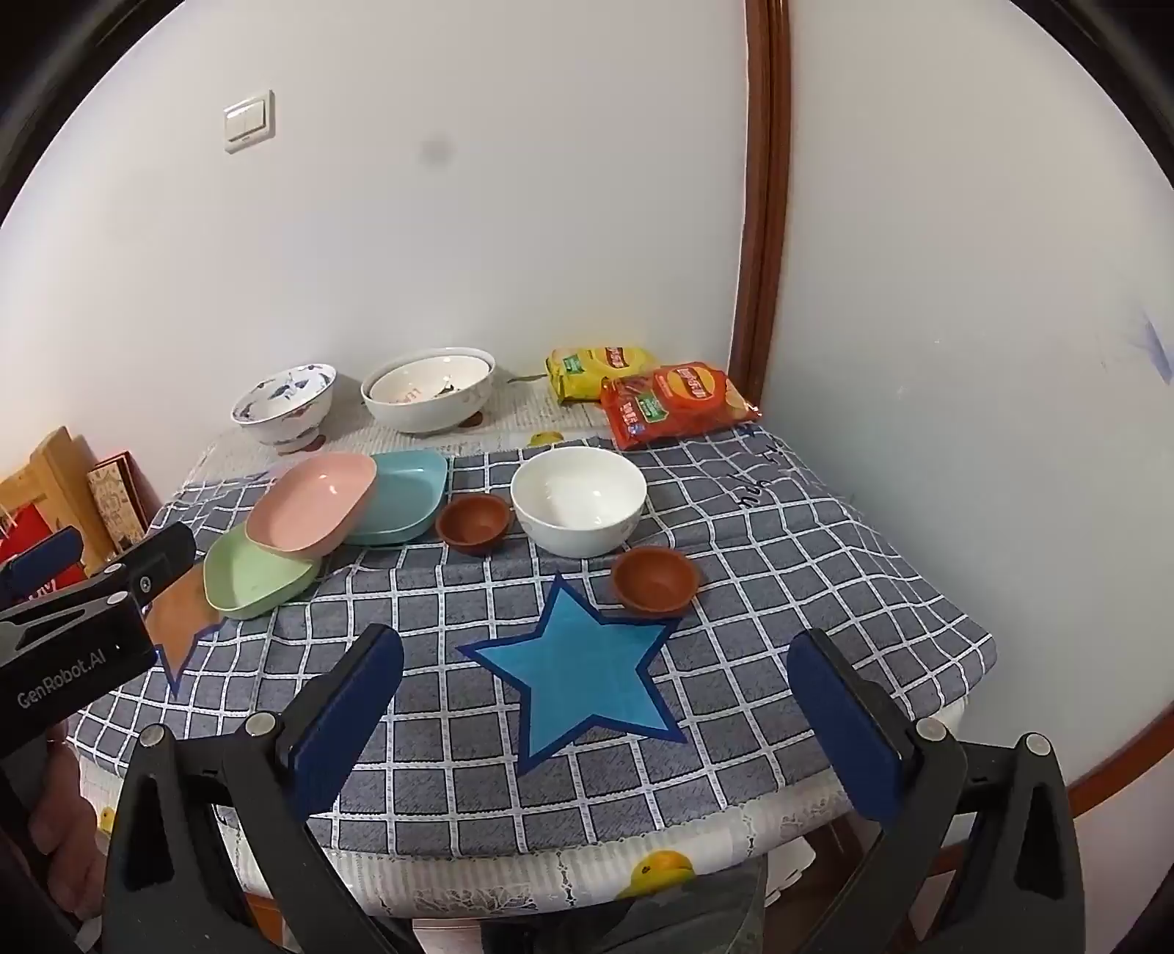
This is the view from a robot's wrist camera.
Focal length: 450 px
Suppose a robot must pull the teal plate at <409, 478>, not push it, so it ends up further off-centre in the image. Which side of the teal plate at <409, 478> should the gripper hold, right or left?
Left
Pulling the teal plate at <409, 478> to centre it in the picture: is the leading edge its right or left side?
Right
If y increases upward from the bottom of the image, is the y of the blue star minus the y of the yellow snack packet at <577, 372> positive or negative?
Negative
